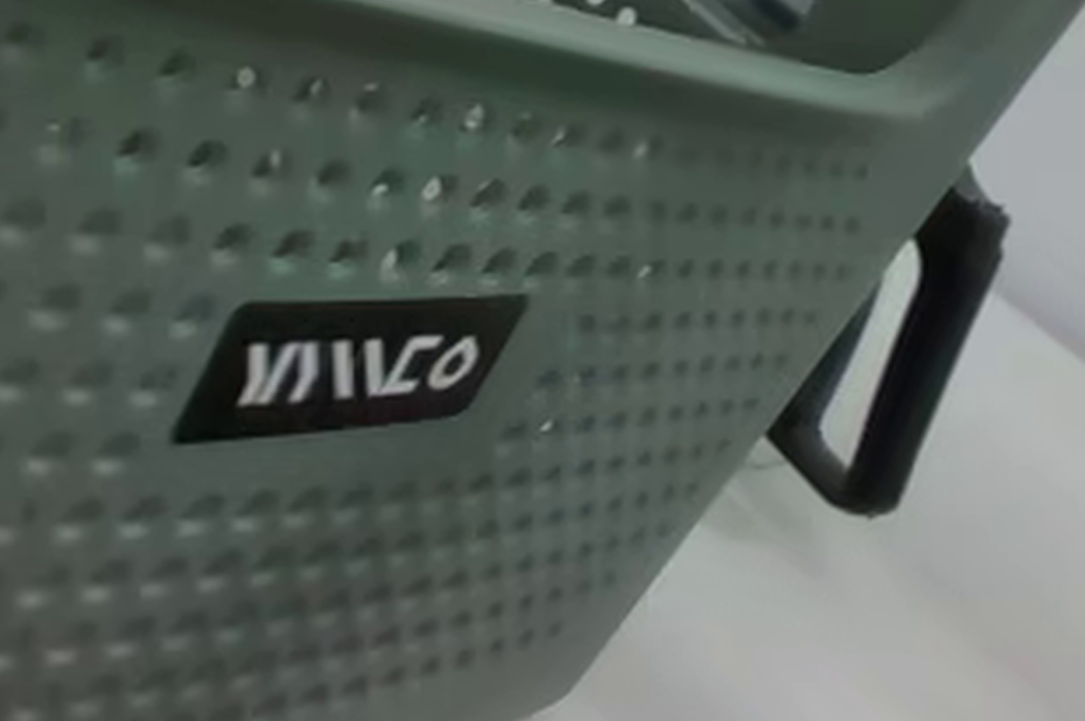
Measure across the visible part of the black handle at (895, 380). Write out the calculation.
True size ~ 8.6 cm
Edges: (817, 490), (1006, 225)
Size in pixels = sqrt((1006 - 817)**2 + (490 - 225)**2) = 325 px
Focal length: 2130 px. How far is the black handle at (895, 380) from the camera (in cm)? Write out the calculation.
Depth = focal length * true size / size in pixels = 2130 * 8.6 / 325 = 56.4 cm
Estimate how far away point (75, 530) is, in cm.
25.4
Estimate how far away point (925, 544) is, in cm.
62.5
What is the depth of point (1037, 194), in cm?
94.0
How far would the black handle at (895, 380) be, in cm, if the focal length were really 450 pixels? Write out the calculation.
Depth = focal length * true size / size in pixels = 450 * 8.6 / 325 = 11.9 cm
